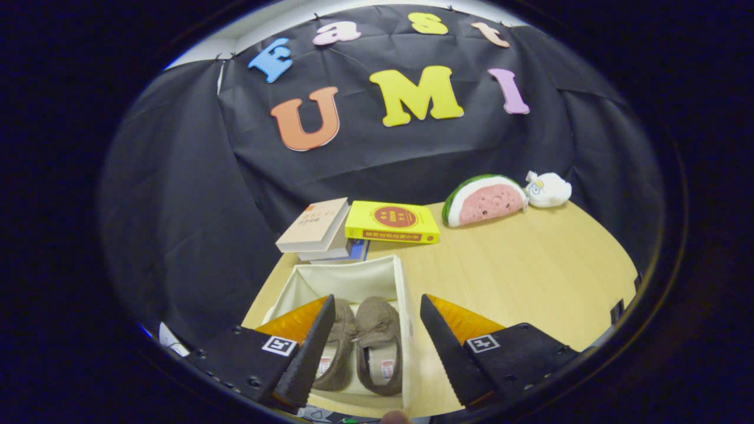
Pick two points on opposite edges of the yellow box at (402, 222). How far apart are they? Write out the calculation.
Real span ≈ 26.1 cm
Endpoints: (346, 218), (436, 225)
Span in pixels = √((436 - 346)² + (225 - 218)²) = 90 px
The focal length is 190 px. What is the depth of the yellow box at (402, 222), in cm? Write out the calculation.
Distance = focal length × real span / span in pixels = 190 × 26.1 / 90 = 55.1 cm
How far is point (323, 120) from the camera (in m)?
0.70
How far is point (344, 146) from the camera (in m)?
0.76
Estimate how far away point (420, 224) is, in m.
0.54
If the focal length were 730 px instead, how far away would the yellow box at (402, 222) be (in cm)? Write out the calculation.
Distance = focal length × real span / span in pixels = 730 × 26.1 / 90 = 211.7 cm
